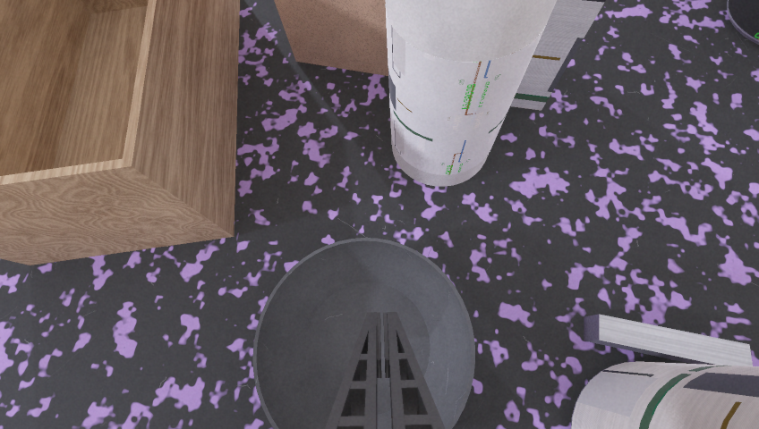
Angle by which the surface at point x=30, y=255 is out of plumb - 0°
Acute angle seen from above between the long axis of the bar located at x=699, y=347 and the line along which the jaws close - 13°
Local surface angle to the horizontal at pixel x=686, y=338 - 0°
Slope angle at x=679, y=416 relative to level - 90°
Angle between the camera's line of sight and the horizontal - 68°
